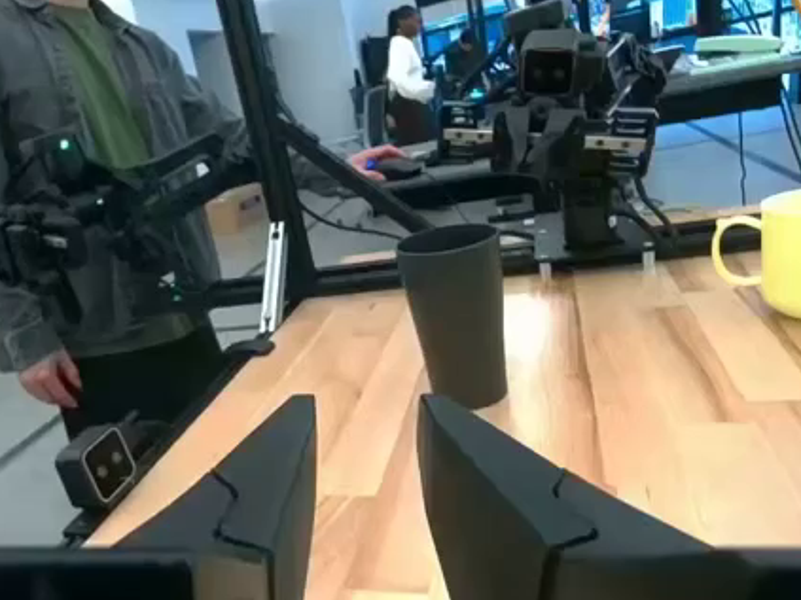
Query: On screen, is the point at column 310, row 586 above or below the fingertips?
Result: below
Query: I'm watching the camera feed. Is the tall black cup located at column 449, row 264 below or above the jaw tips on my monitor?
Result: above
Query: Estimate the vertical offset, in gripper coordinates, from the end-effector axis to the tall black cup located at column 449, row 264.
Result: down 6.4 cm
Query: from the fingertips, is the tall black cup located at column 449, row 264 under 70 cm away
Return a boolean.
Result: true
